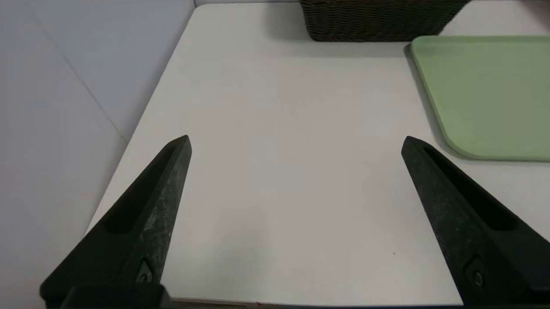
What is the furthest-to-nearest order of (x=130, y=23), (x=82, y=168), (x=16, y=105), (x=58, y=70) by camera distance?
(x=130, y=23) > (x=82, y=168) > (x=58, y=70) > (x=16, y=105)

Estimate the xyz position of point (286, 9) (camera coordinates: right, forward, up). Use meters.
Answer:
(0.024, 0.601, 0.310)

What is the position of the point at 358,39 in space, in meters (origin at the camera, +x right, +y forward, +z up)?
(0.152, 0.510, 0.208)

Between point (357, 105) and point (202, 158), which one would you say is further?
point (357, 105)

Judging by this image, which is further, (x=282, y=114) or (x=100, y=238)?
(x=282, y=114)

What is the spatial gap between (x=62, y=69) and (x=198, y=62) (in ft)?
0.786

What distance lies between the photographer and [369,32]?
1.606ft

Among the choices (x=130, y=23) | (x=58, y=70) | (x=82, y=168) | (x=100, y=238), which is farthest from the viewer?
(x=130, y=23)

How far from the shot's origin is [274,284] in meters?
0.280

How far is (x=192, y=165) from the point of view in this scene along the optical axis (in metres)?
0.374

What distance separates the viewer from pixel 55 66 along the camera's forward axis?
0.293m

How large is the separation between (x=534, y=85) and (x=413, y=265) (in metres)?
0.352

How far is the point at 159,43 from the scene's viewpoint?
49.7cm

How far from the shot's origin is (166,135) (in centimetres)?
40.9

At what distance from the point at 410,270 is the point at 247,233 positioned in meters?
0.169

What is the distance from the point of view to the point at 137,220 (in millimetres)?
77

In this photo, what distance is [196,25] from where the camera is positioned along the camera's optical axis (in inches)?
23.17

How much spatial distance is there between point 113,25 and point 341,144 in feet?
1.135

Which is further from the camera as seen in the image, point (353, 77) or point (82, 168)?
point (353, 77)

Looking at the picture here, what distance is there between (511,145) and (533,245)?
37.3 cm

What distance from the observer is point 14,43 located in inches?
9.96

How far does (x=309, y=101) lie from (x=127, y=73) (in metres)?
0.272

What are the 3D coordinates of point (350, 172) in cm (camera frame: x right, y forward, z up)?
(9.3, 35.1, -2.3)
